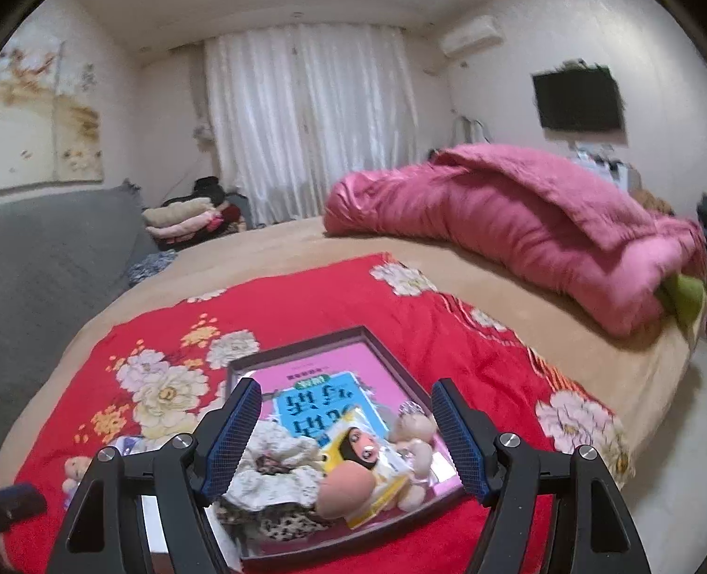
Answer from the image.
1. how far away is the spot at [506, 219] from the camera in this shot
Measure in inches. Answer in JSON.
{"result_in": 23.9}
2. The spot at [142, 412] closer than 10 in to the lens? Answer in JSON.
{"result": false}
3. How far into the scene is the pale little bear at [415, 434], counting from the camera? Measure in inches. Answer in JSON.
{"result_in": 9.8}
